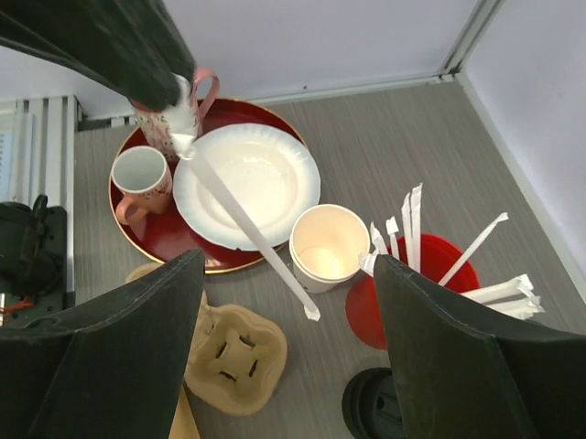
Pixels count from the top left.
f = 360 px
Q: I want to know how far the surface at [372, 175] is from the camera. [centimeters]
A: 58.9 centimeters
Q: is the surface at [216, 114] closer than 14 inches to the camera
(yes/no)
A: no
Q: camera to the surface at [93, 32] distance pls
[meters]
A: 0.088 meters
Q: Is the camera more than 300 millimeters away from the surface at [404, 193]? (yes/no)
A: yes
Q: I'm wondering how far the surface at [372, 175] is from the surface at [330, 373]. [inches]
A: 12.3 inches
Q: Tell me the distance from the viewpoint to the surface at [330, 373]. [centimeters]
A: 45.6 centimeters
